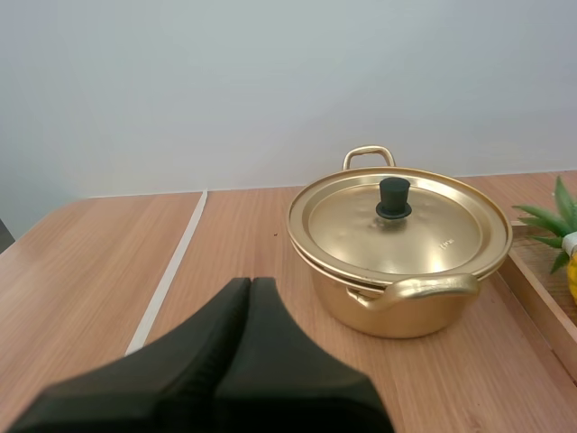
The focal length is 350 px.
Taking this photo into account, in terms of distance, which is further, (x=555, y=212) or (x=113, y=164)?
(x=113, y=164)

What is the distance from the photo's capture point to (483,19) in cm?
38.2

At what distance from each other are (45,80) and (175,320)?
0.350 m

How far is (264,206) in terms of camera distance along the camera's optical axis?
457mm

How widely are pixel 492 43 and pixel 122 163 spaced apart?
0.489m

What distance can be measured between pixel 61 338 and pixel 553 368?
0.373 meters

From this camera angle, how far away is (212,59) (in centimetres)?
40.9

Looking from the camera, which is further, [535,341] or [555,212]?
[555,212]

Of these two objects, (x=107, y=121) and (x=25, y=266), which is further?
(x=107, y=121)

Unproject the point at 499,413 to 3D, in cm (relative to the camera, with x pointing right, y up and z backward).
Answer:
(12.6, -12.2, -21.4)

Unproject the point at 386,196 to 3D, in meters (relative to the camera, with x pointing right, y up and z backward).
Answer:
(0.070, 0.015, -0.269)

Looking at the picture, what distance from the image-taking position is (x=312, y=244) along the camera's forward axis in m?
0.259

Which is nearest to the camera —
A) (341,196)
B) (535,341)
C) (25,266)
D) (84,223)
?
(535,341)

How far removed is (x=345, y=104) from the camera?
1.431 feet

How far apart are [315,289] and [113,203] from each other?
1.142 ft

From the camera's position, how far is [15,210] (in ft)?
1.733

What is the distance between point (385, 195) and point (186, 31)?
0.300 meters

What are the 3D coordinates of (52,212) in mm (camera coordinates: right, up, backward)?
(-337, 4, -484)

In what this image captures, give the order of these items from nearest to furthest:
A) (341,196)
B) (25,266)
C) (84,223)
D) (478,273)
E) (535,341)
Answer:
(478,273), (535,341), (341,196), (25,266), (84,223)

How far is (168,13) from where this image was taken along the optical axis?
0.384 metres

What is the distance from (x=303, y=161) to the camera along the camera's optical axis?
0.479 m

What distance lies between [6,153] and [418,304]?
0.556m

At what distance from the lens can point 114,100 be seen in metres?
0.437
